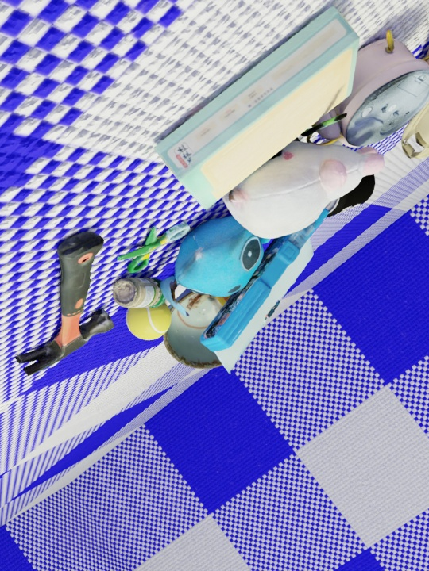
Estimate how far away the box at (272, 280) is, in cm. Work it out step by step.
Edge pixels: (326, 208), (214, 354)
True span: about 26.6 cm
Apparent span = sqrt((326 - 214)^2 + (354 - 208)^2) = 184 px
Focal length: about 730 px
Depth = focal length * true span / apparent span = 730 * 26.6 / 184 = 105.5 cm
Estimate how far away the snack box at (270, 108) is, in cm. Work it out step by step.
Edge pixels: (178, 180), (358, 36)
True span: about 21.3 cm
Apparent span = sqrt((358 - 178)^2 + (180 - 36)^2) = 231 px
Depth = focal length * true span / apparent span = 730 * 21.3 / 231 = 67.3 cm
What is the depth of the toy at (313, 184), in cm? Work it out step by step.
Edge pixels: (255, 235), (369, 147)
True span: about 15.8 cm
Apparent span = sqrt((369 - 255)^2 + (235 - 147)^2) = 144 px
Depth = focal length * true span / apparent span = 730 * 15.8 / 144 = 80.1 cm
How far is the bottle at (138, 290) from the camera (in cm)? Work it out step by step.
Edge pixels: (111, 292), (161, 291)
True span: about 6.5 cm
Apparent span = sqrt((161 - 111)^2 + (292 - 291)^2) = 50 px
Depth = focal length * true span / apparent span = 730 * 6.5 / 50 = 94.9 cm
